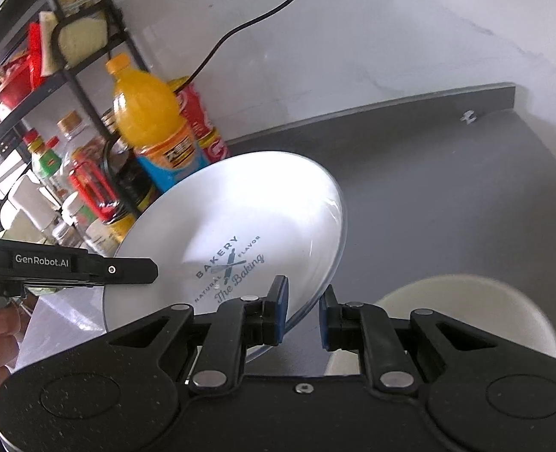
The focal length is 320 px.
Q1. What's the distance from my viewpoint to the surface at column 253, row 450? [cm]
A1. Around 4.1 centimetres.

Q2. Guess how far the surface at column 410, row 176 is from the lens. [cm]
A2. Approximately 42.4 centimetres.

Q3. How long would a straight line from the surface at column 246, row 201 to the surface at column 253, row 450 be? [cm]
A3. The distance is about 18.7 centimetres.

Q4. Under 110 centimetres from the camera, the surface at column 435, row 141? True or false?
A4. true

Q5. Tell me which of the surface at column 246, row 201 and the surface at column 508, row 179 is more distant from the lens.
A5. The farther one is the surface at column 508, row 179.

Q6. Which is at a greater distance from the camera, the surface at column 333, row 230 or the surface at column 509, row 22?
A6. The surface at column 509, row 22, I'd say.

